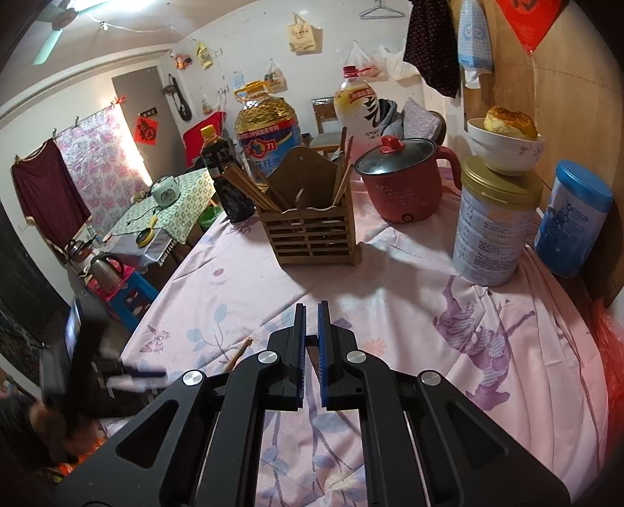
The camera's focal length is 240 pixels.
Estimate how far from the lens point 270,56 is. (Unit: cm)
188.5 cm
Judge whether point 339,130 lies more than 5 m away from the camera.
no
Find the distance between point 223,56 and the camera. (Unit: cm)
192.0 cm
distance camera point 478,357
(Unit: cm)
23.2 cm
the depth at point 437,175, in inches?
15.4 in
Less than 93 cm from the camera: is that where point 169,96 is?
no
